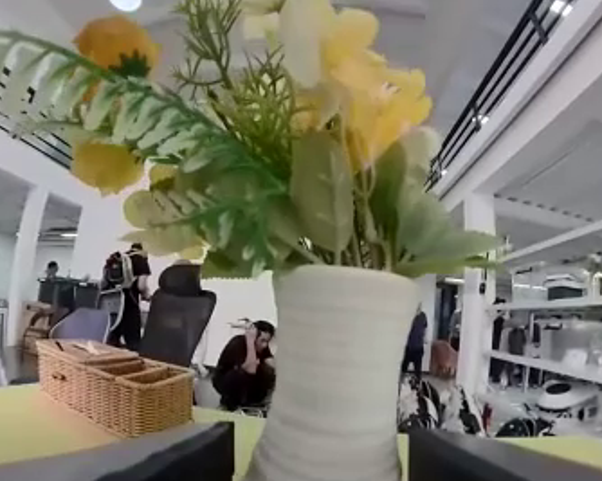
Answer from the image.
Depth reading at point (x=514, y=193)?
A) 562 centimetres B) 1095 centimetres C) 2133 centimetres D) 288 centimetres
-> D
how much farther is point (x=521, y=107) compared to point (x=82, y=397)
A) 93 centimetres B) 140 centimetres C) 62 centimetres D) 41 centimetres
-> B
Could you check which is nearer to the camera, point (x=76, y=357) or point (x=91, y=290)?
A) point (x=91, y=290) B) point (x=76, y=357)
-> B
